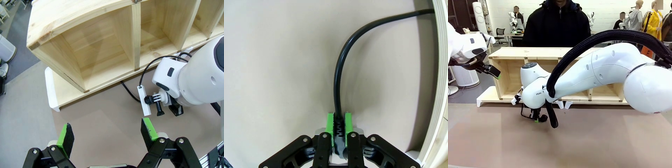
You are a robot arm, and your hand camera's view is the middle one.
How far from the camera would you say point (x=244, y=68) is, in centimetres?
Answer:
13cm
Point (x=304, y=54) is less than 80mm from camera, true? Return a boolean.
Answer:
false
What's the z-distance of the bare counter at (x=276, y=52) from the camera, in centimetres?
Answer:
13cm
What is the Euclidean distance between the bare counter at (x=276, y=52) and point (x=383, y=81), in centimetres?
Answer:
13cm
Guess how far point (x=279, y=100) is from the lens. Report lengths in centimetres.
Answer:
14cm
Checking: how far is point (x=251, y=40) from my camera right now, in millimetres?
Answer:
116mm
